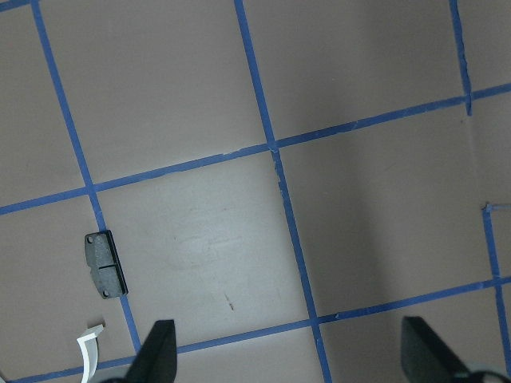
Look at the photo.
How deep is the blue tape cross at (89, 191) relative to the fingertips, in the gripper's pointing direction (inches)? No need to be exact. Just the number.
12
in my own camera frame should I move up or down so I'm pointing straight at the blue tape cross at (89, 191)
up
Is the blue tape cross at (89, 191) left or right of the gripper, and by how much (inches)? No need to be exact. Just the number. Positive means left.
9
